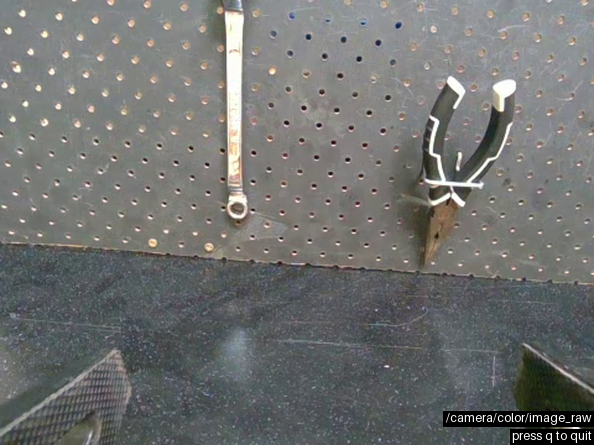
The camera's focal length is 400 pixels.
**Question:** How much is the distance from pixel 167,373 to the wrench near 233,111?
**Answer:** It comes to 7.7 inches.

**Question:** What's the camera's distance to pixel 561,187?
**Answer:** Pixel 561,187 sits about 13.1 inches away.

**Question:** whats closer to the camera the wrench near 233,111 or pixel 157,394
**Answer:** That's pixel 157,394.

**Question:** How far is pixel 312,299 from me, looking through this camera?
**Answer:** It's roughly 13.3 inches from the lens.

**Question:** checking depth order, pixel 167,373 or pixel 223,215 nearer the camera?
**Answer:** Pixel 167,373 is nearer the lens.

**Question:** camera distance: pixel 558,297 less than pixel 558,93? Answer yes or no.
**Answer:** No.

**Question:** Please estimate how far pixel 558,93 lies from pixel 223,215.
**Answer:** Somewhere around 11.4 inches.

